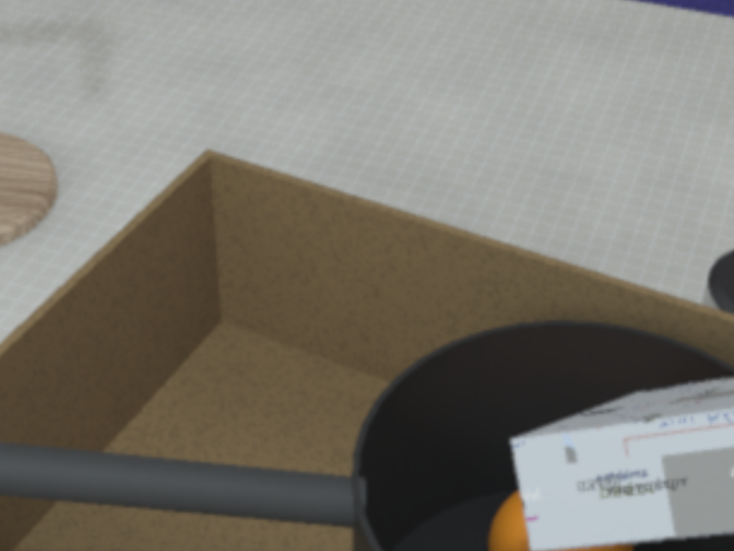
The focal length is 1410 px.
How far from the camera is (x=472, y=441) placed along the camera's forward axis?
0.698m

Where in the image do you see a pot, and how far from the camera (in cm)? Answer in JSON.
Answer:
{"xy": [436, 537], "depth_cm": 70.4}

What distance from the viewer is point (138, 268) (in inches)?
28.69

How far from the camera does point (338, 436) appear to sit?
2.507 feet

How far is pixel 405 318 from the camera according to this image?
0.764 meters

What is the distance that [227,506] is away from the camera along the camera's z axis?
571 millimetres

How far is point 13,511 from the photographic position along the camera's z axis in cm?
68.7

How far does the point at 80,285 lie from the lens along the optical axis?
683 mm

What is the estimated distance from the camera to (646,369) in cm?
67.0

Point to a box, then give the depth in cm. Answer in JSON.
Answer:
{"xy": [694, 460], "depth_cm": 45.9}
